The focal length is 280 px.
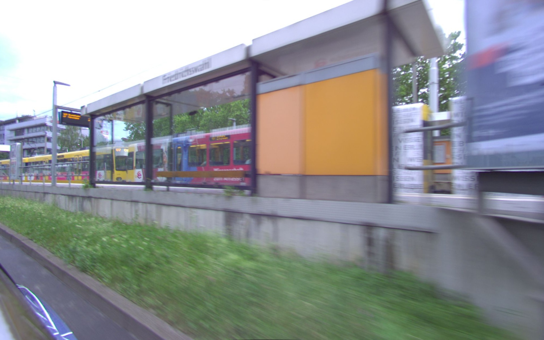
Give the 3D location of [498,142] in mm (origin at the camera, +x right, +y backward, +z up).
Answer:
(1759, -2152, 199)

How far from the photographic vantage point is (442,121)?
324 cm

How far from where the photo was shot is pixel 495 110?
2.17m

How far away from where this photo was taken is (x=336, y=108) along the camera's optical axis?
3.95m

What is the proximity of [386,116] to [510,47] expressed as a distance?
5.06 feet

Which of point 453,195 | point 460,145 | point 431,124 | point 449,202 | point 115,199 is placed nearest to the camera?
point 460,145

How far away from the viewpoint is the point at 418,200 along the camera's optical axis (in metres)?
3.44

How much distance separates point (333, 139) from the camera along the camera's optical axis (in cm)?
398

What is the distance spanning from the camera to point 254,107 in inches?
193

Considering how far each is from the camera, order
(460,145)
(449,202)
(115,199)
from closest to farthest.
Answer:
(460,145) < (449,202) < (115,199)

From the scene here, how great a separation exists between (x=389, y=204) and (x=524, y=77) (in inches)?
71.8

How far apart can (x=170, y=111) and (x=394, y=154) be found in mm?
7628

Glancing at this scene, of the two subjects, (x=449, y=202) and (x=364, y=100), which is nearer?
(x=449, y=202)

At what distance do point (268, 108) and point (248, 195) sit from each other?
1.48 meters

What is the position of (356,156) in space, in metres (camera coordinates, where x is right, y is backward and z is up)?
(1.19, -3.77, 0.16)

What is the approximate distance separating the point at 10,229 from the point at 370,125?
28.4 ft

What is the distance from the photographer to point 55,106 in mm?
11547

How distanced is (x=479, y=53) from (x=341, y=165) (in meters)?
1.94

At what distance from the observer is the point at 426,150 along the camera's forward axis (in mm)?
3292

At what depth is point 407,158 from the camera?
3.42 m

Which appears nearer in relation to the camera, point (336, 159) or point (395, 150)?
point (395, 150)

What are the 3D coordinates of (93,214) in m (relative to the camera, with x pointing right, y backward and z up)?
(-5.37, -8.69, -1.37)

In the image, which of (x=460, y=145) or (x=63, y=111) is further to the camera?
(x=63, y=111)
